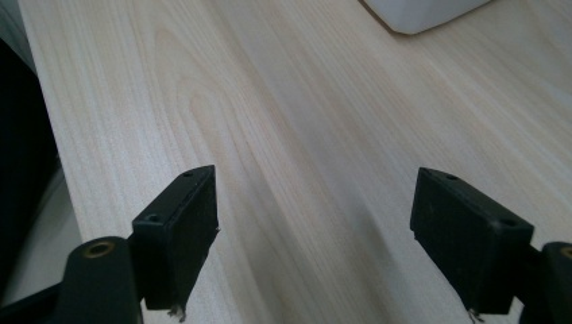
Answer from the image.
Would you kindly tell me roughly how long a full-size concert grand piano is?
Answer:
About 2.7 metres
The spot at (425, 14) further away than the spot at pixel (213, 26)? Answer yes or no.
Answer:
no
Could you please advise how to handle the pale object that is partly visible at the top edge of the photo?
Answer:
Approach slowly and grip it gently.
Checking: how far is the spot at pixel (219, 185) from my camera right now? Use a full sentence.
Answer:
Relative to the camera, the spot at pixel (219, 185) sits at a depth of 13 cm.
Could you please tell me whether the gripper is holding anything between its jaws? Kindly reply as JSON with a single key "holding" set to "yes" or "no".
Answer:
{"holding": "no"}
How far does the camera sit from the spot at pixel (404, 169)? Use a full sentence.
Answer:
The spot at pixel (404, 169) appears at a camera distance of 13 cm.
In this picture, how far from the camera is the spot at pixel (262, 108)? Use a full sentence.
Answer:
Relative to the camera, the spot at pixel (262, 108) sits at a depth of 15 cm.
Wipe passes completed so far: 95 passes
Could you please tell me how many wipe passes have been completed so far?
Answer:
95 passes
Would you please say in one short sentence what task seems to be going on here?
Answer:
A gripper seems to be moving over a wooden-looking surface, perhaps to reach an object.
